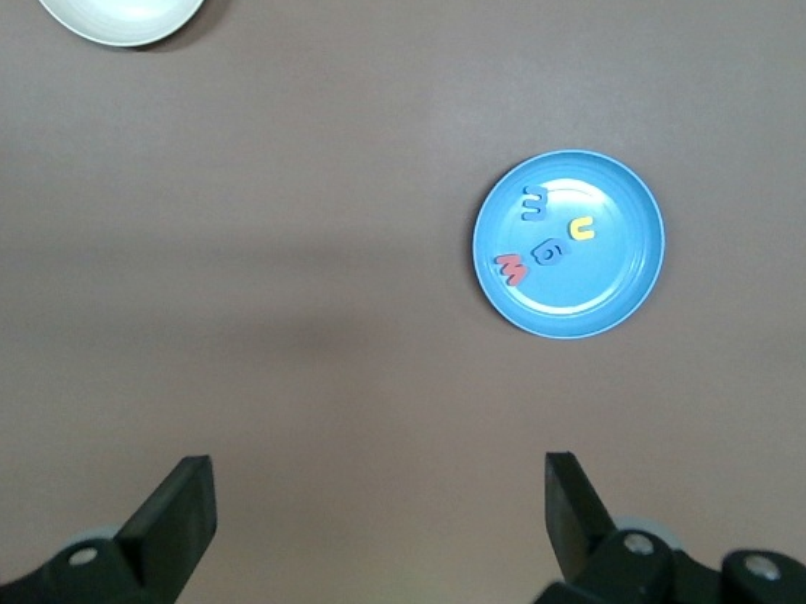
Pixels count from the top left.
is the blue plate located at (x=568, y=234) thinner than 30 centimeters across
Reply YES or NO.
YES
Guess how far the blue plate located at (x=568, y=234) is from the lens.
about 59.8 centimeters
